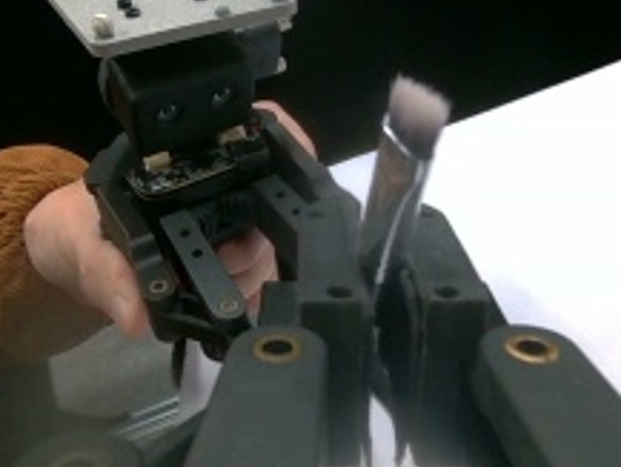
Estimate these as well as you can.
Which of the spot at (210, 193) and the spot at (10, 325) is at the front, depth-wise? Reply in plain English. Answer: In the depth comparison of the spot at (210, 193) and the spot at (10, 325), the closer one is the spot at (210, 193).
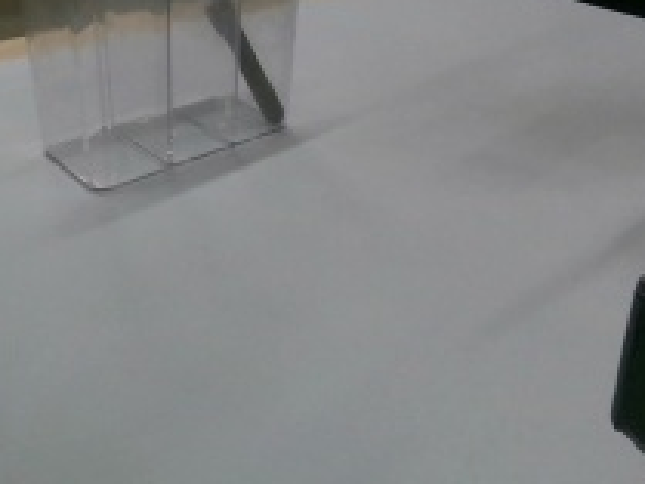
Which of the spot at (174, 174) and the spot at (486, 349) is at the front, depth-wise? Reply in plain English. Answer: In the depth comparison of the spot at (174, 174) and the spot at (486, 349), the closer one is the spot at (486, 349).
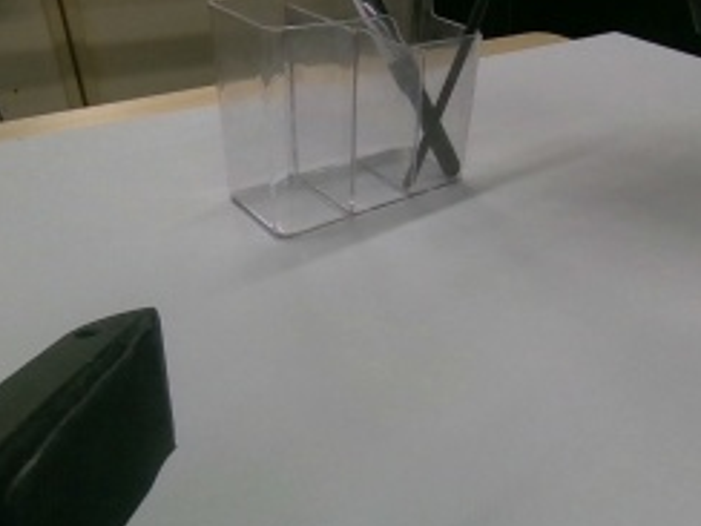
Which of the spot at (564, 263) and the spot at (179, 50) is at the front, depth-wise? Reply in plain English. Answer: In the depth comparison of the spot at (564, 263) and the spot at (179, 50), the closer one is the spot at (564, 263).
